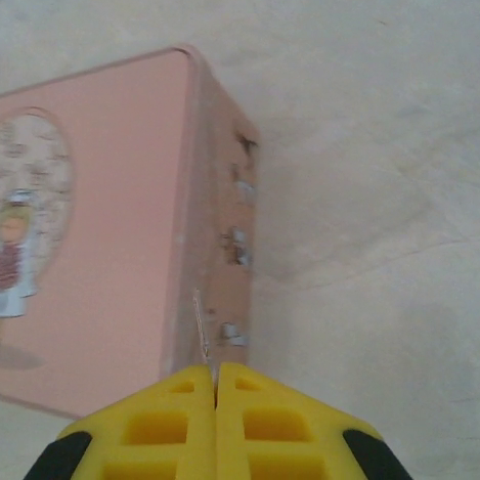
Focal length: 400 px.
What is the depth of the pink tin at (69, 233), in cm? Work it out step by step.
Physical size ~ 17.4 cm
Edges: (62, 413), (77, 73)
Size in pixels = sqrt((77 - 62)**2 + (413 - 73)**2) = 340 px
Distance from the camera = focal length * physical size / size in pixels = 400 * 17.4 / 340 = 20.5 cm
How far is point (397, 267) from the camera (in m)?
0.207
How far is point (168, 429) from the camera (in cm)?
7.2
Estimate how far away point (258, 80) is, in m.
0.268
